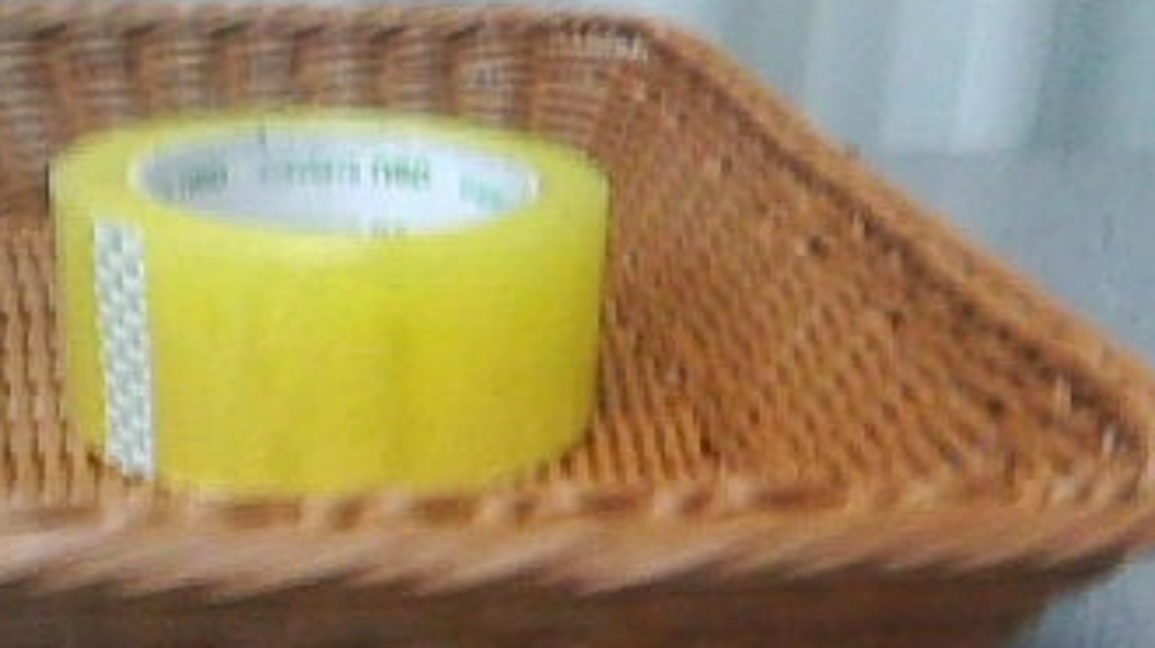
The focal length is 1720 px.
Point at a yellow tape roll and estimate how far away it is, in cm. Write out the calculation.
Pixel: (316, 299)
Edge pixels: (64, 302), (600, 302)
Size in the image = 600 − 64 = 536 px
True size ≈ 10.1 cm
Depth = focal length × true size / size in the image = 1720 × 10.1 / 536 = 32.4 cm
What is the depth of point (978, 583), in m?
0.219
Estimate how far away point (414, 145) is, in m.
0.376
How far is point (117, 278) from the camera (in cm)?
30.7
